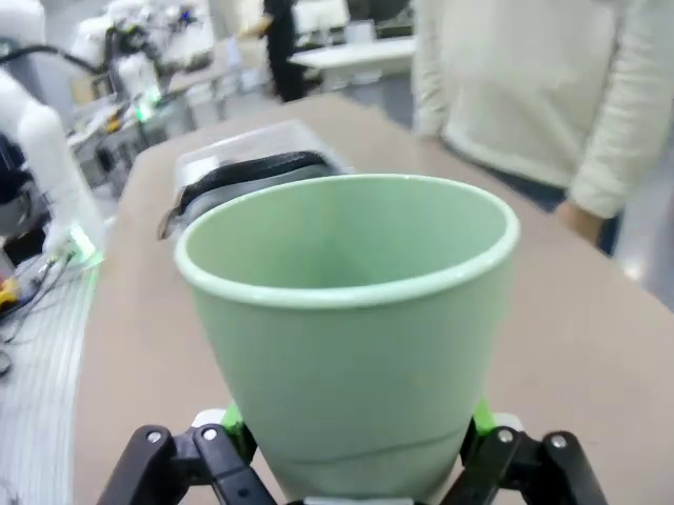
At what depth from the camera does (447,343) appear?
0.211ft

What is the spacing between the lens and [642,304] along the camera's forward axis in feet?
0.840

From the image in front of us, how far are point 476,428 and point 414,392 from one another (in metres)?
0.046

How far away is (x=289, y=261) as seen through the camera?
0.124m

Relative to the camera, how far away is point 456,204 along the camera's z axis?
0.333ft

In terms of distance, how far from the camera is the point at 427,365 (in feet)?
0.214

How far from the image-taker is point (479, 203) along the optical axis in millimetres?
93

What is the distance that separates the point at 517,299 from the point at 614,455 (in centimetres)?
16.5

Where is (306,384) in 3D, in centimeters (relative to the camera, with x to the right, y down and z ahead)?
(-0.4, 2.2, 6.7)

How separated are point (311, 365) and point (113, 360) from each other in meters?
0.451

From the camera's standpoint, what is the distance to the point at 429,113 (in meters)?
0.630

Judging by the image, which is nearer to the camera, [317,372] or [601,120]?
[317,372]

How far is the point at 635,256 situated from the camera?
1.054m

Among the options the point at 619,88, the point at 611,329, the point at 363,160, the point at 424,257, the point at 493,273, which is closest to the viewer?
the point at 493,273

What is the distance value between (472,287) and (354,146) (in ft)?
2.247

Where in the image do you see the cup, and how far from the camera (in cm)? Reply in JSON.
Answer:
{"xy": [348, 317], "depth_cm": 5.8}

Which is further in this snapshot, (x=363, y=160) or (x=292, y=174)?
(x=363, y=160)

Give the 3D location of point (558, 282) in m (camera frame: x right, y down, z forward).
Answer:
(0.210, 0.016, 0.312)
